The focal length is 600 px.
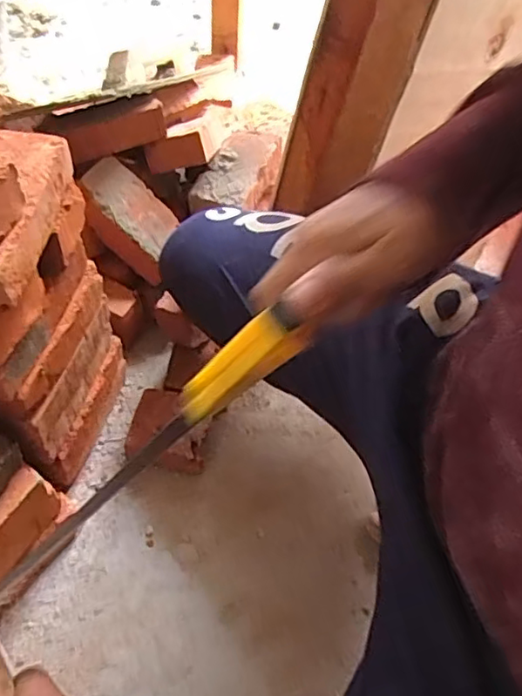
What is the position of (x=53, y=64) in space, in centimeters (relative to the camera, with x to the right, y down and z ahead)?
(-42.6, -58.5, 113.9)

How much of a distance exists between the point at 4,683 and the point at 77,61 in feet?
3.93

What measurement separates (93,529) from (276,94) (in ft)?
3.58

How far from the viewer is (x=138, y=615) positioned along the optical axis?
60.3 centimetres

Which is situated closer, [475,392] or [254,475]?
[475,392]

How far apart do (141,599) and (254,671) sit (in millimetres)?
122

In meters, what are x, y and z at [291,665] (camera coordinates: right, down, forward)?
(0.023, 0.288, 0.598)

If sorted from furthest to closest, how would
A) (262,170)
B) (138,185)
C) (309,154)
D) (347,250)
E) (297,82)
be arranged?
1. (297,82)
2. (262,170)
3. (138,185)
4. (309,154)
5. (347,250)

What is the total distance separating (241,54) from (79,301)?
86.3cm

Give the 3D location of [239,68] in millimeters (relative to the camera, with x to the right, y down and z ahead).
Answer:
(-47, -569, 1163)

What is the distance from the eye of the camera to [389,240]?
0.32 m

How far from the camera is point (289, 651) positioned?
0.60 m

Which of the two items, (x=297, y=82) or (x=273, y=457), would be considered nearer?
(x=273, y=457)

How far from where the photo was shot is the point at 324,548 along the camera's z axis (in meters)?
0.66

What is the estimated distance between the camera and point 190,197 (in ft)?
2.54

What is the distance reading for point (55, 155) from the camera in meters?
0.46

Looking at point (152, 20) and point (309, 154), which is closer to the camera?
point (309, 154)

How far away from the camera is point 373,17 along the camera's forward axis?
553mm

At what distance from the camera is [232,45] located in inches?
45.64

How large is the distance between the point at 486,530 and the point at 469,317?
0.22m

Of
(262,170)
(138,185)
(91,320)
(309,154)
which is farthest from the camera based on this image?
(262,170)

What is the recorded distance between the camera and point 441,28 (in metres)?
0.51

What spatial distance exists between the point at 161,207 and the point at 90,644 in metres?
0.48
